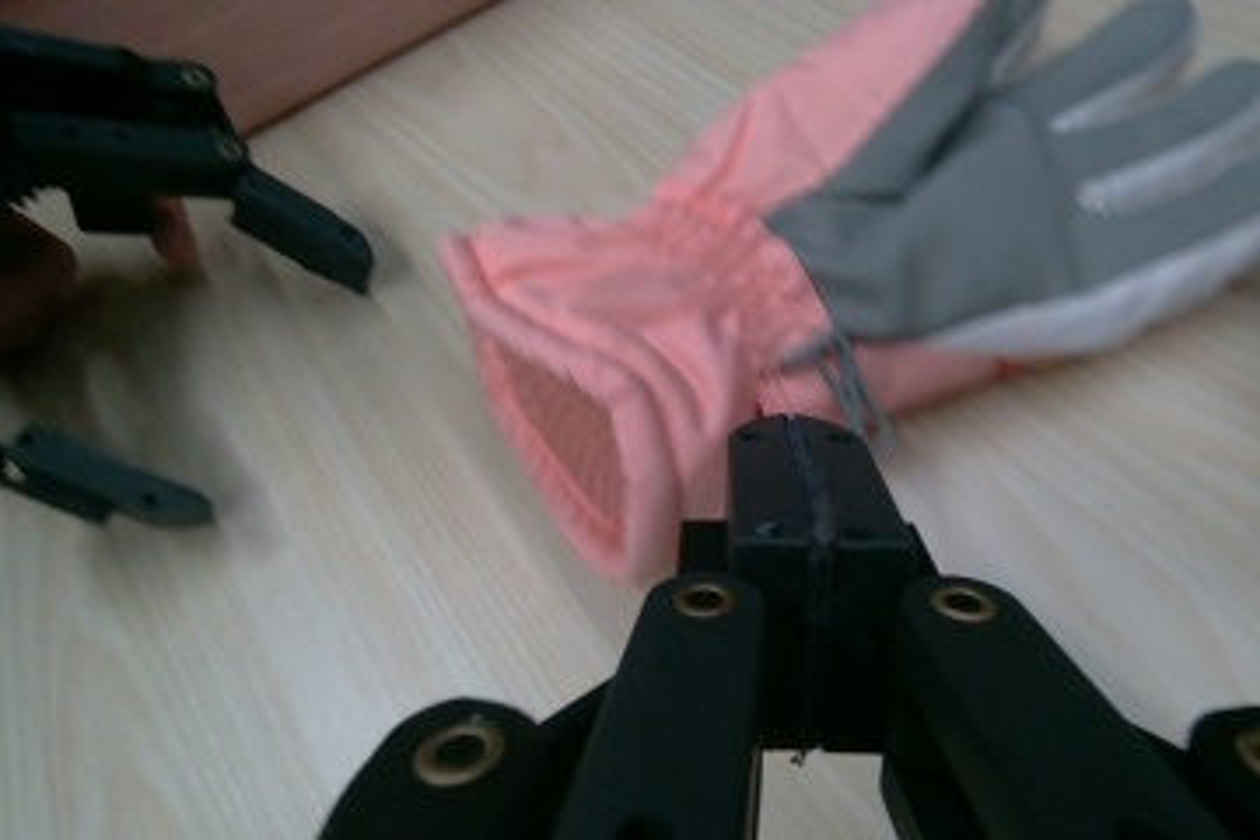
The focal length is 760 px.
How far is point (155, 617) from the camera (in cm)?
18.8
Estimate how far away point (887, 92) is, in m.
0.178
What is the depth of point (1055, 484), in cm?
17.0
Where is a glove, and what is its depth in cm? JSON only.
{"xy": [922, 229], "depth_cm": 16.6}
